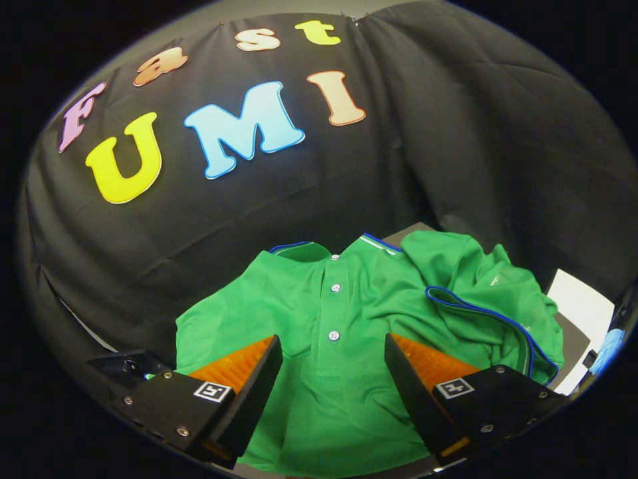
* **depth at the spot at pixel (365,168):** 77 centimeters
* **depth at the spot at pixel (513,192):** 47 centimeters
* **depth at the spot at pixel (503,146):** 42 centimeters
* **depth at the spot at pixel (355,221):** 85 centimeters
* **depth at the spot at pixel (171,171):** 56 centimeters
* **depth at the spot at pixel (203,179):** 61 centimeters
